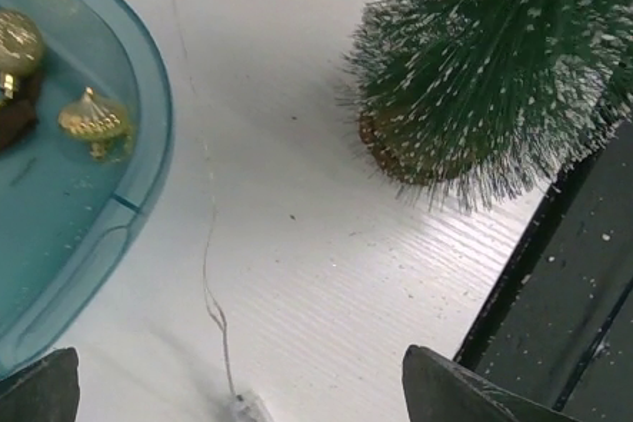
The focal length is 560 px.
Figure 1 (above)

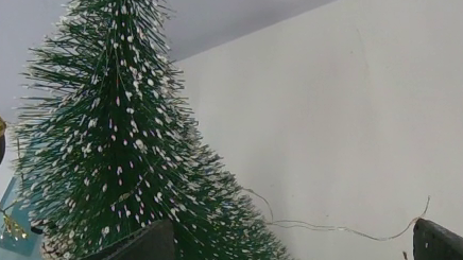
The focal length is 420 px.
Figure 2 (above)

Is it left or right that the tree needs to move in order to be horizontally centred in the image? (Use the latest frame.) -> Right.
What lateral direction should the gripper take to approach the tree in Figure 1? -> Right.
